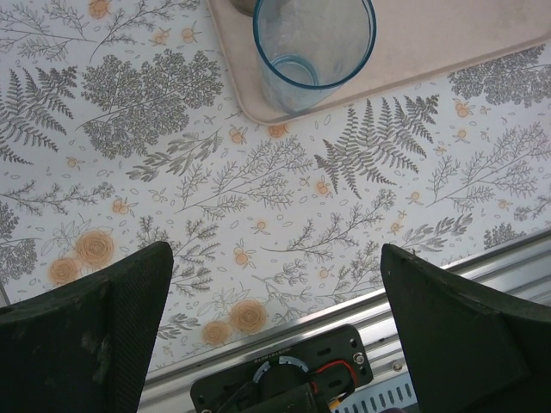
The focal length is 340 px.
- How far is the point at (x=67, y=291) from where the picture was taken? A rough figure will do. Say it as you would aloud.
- Nine centimetres
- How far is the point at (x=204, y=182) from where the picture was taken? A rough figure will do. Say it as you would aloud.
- Thirty-six centimetres
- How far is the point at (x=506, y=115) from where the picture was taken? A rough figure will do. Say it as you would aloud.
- Thirty-eight centimetres
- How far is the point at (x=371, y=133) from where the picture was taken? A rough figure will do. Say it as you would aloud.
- Thirty-seven centimetres
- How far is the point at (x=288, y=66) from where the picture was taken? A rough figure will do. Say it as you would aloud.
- Thirty-six centimetres
